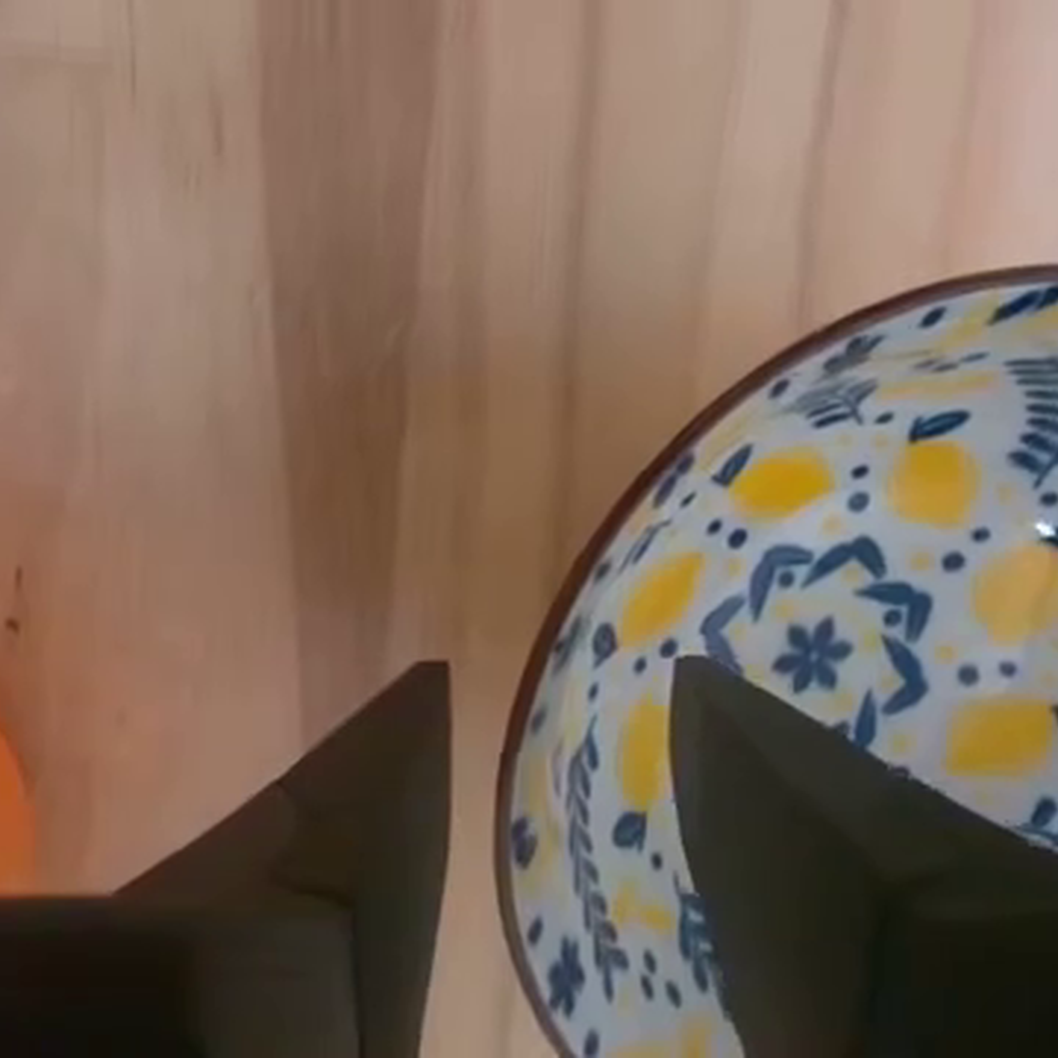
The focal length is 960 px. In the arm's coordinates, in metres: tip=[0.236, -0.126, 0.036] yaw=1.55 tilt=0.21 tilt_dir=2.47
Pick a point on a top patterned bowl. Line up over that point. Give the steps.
Top patterned bowl: at (1027, 527)
Going straight down, the gripper lands at: (504, 591)
Error right in the image ≈ 0.075 m
Error up in the image ≈ 0.014 m
Image right, in the arm's axes = (cos(yaw), sin(yaw)) = (cos(1.55), sin(1.55)) = (0.021, 1.000)
Image up, in the arm's axes = (-sin(yaw), cos(yaw)) = (-1.000, 0.021)
Move = error right × image right + error up × image up = 0.075 × (0.021, 1.000) + 0.014 × (-1.000, 0.021) = (-0.012, 0.075) m
Goal = tip + move = (0.236, -0.126) + (-0.012, 0.075) = (0.224, -0.051) m
Length of the move = √((-0.012)² + 0.075²) = 0.076 m
Already lined up (within 0.02 m)? 0.076 ≥ 0.02, so no
